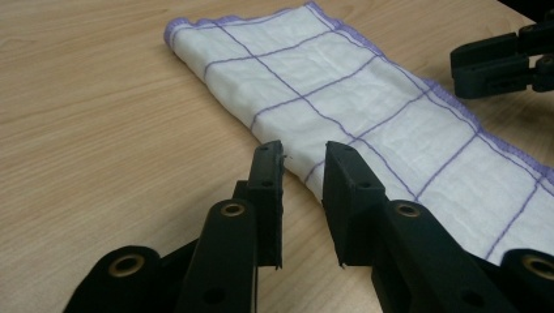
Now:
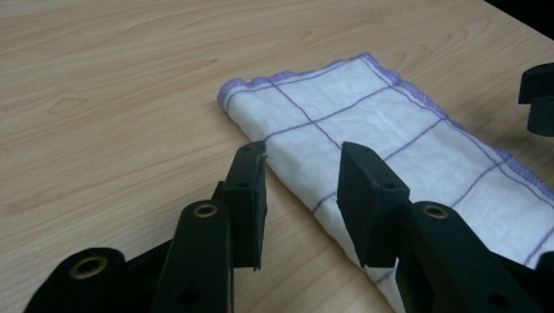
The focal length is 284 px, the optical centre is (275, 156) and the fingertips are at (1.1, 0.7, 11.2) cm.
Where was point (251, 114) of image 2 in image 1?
[193, 46]
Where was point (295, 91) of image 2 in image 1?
[240, 32]
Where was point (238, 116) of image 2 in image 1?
[182, 50]
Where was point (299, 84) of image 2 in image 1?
[245, 26]
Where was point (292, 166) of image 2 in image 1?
[229, 87]
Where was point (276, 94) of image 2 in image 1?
[220, 33]
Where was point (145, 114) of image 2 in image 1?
[95, 54]
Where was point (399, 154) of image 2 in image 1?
[335, 84]
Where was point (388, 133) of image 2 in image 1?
[327, 68]
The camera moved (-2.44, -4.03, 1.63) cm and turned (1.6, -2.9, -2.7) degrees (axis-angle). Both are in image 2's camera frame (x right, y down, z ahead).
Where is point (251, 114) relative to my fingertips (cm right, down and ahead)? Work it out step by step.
Match in image 1: (193, 46)
Lens distortion: small
Corrected for the turn = (193, 46) rotated by (-1.6, 2.9, 2.7) degrees = (214, 53)
Disparity in y = 53 − 114 = -61 px
Pixels from centre = 53 − 156 = -103 px
Depth = (focal length × move down − pixels from centre × move ahead) / disparity = (284 × (-4.03) − (-103) × 1.63) / (-61) = (-1144.52 − (-167.89)) / (-61) = -976.63 / (-61) = 16.0 cm
Right of the camera = (x − centre x) × depth / focal length = (251 − 275) × 16.0 / 284 = -1.4 cm
Down from the camera = (y − centre y) × depth / focal length = (114 − 156) × 16.0 / 284 = -2.4 cm
From the fingertips = (right, down, depth) − fingertips = (-1.4, -2.4, 16.0) − (1.1, 0.7, 11.2) = (-2.5, -3.1, 4.8) cm
Between the fingers? no
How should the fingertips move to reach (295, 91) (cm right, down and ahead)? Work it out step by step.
Match in image 1: (240, 32)
Lens distortion: small
Corrected for the turn = (240, 32) rotated by (-1.6, 2.9, 2.7) degrees = (260, 41)
Disparity in y = 41 − 91 = -50 px
Pixels from centre = 41 − 156 = -115 px
Depth = (focal length × move down − pixels from centre × move ahead) / disparity = (284 × (-4.03) − (-115) × 1.63) / (-50) = (-1144.52 − (-187.45)) / (-50) = -957.07 / (-50) = 19.1 cm
Right of the camera = (x − centre x) × depth / focal length = (295 − 275) × 19.1 / 284 = 1.3 cm
Down from the camera = (y − centre y) × depth / focal length = (91 − 156) × 19.1 / 284 = -4.4 cm
From the fingertips = (right, down, depth) − fingertips = (1.3, -4.4, 19.1) − (1.1, 0.7, 11.2) = (0.2, -5.1, 7.9) cm
Between the fingers? no
